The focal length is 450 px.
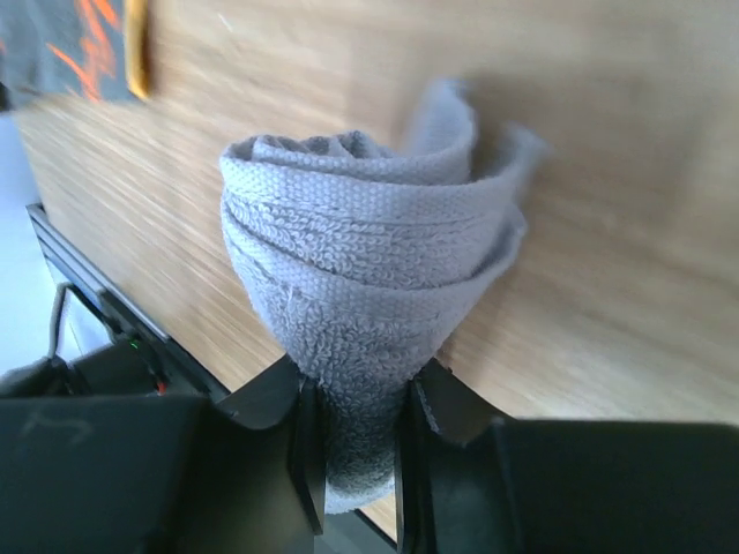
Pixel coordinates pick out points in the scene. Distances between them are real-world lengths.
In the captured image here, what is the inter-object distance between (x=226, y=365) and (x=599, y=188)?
0.298m

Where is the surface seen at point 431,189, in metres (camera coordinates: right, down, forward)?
(0.012, -0.017, 0.087)

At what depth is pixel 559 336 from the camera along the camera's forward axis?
0.483ft

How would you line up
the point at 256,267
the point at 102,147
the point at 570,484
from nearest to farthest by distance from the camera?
the point at 570,484
the point at 256,267
the point at 102,147

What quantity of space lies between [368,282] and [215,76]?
0.575 ft

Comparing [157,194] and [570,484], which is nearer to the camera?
[570,484]

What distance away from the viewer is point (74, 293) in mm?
568

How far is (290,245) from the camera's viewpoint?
0.295 ft

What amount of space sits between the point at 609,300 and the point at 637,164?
0.040 meters

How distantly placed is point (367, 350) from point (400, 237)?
0.080 feet

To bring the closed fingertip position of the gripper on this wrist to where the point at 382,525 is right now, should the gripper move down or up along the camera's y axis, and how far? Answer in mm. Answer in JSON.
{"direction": "down", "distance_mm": 137}

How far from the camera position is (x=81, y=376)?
38.9 cm

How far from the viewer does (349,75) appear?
163 millimetres

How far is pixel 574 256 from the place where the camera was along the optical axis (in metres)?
0.134

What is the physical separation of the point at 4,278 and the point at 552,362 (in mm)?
714

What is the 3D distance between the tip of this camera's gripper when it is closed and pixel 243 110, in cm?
12.8

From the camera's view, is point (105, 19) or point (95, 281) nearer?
point (105, 19)

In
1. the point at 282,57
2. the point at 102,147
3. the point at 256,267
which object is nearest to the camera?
the point at 256,267

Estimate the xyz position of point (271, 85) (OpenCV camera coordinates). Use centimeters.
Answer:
(-4.2, -8.1, 19.2)

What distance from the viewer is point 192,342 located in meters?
0.377

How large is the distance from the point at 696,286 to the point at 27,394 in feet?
1.412

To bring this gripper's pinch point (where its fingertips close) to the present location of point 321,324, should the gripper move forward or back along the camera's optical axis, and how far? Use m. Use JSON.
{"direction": "back", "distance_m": 0.057}

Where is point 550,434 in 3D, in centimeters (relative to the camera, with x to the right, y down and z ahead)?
(1.3, 1.2, 3.3)

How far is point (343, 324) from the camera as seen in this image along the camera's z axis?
91 mm

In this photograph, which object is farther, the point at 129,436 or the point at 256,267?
the point at 256,267

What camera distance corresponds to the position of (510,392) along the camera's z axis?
0.170 metres

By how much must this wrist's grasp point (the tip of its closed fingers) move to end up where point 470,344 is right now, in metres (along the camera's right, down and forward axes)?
(0.041, 0.008, 0.025)
